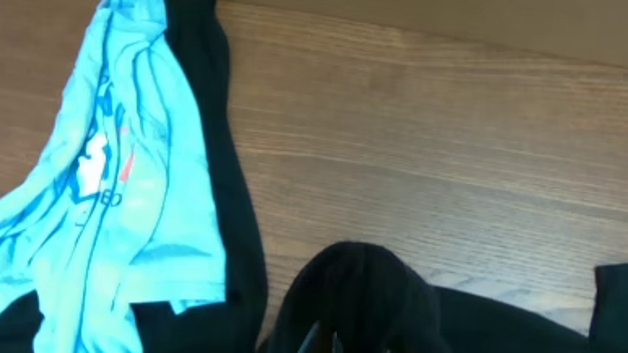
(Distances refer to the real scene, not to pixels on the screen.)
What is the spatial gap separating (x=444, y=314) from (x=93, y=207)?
33.2 centimetres

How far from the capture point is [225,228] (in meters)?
0.501

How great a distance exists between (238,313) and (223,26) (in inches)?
12.39

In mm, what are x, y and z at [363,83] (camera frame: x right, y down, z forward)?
(54, -99, 560)

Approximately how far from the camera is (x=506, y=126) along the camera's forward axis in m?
0.530

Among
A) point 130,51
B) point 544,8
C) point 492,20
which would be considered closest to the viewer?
point 544,8

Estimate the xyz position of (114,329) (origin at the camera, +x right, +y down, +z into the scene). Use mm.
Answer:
(-168, 130, 470)

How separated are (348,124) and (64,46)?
33.1 centimetres

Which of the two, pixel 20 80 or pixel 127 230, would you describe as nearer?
pixel 127 230

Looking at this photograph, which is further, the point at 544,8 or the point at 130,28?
the point at 130,28

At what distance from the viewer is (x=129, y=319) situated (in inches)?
18.55

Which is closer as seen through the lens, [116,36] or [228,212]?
[228,212]

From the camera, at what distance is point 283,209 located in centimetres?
52.5

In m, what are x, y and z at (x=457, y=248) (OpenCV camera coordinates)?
(0.138, 0.068, 0.496)

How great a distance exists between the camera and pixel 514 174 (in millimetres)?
513

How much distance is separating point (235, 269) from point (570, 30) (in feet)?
1.292

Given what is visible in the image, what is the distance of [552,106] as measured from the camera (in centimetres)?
53.2

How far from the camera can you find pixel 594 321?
0.461 meters

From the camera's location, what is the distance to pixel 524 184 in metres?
0.509

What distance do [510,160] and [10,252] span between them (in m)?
0.484

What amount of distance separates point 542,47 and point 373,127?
20.0 centimetres

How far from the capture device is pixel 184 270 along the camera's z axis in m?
0.469

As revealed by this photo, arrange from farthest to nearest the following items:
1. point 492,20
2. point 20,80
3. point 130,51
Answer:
point 20,80, point 130,51, point 492,20
